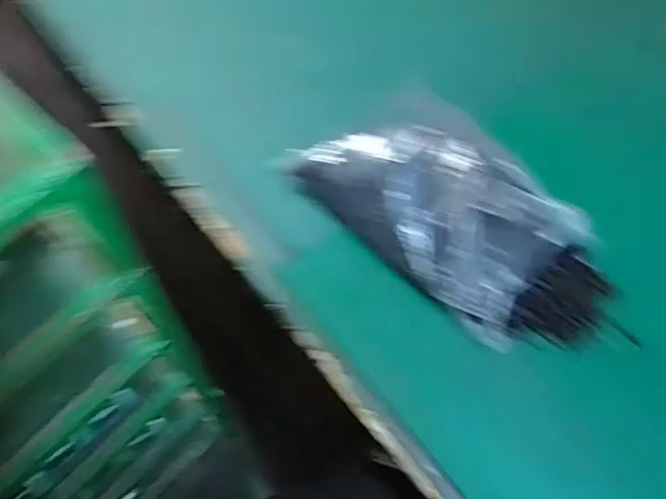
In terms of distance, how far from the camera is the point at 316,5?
170.1 cm

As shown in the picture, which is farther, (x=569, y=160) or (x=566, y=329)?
(x=569, y=160)

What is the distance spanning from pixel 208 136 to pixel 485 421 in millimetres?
1466

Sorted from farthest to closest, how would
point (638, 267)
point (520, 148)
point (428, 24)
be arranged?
1. point (428, 24)
2. point (520, 148)
3. point (638, 267)

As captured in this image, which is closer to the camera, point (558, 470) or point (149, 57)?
point (558, 470)

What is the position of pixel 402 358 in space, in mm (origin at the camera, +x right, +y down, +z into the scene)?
(73, 114, 594)

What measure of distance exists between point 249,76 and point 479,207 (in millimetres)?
1301

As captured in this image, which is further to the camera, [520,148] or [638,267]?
[520,148]

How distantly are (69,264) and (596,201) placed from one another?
895 millimetres

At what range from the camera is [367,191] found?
1.998ft

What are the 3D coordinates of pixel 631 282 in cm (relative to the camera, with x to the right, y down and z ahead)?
(49.7, 5.5, 94.2)

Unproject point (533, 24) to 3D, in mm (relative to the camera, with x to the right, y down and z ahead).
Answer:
(438, -491, 1234)

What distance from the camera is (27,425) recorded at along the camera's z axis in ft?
1.913

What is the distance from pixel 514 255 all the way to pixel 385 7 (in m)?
1.302

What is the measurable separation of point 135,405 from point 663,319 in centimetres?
79.7

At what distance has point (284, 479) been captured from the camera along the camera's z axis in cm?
105.6

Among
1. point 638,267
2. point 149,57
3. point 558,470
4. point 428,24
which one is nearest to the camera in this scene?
point 558,470

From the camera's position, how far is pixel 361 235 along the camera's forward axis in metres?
0.623

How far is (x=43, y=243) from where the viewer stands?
492mm

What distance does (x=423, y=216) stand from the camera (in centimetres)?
57.6

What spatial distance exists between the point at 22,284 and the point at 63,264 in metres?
0.036

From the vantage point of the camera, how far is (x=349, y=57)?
69.95 inches

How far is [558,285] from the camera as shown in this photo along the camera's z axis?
0.599 meters
